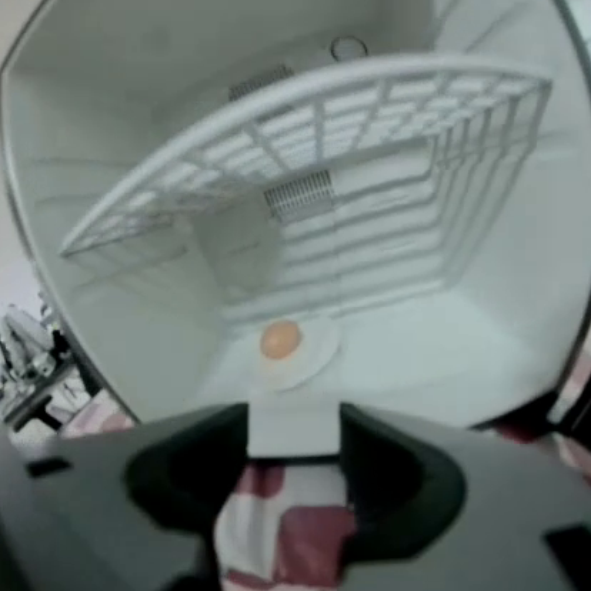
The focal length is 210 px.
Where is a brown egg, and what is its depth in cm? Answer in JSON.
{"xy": [280, 339], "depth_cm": 26.2}
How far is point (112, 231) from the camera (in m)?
0.15
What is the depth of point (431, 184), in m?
0.22
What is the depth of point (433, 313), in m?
0.23
